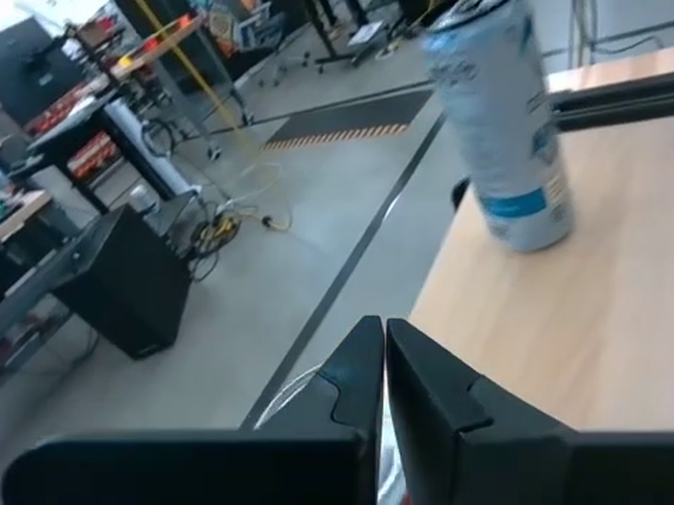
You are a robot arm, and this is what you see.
Determine the distance from the tall can at (504, 126) to the point at (155, 156). Answer in a sentence.
Answer:
The segment joining the tall can at (504, 126) and the point at (155, 156) has a length of 3.27 m.
What's the distance to the tall can at (504, 126) from the camera position? Answer in a sentence.
Answer:
From where the picture was taken, the tall can at (504, 126) is about 0.24 m away.
Find the distance between the point at (614, 20) and the camera. Answer in a sentence.
Answer:
The point at (614, 20) lies at roughly 2.57 m from the camera.
Distance of the point at (155, 156) from the lens? Answer in a sentence.
Answer:
From the lens, the point at (155, 156) is about 3.16 m away.
How far is the point at (443, 204) from where the picture was taken? Answer in a sentence.
Answer:
The range from the camera to the point at (443, 204) is 2.07 m.
Estimate the distance between the camera and the point at (256, 54). Answer in a sentence.
Answer:
The range from the camera to the point at (256, 54) is 4.96 m.
distance camera the point at (333, 118)
Answer in a sentence.
Answer:
Measured from the camera, the point at (333, 118) is 3.41 m away.
Give the depth of the point at (440, 169) relative to the camera. Answer in a sentence.
Answer:
From the viewpoint of this photo, the point at (440, 169) is 2.29 m away.
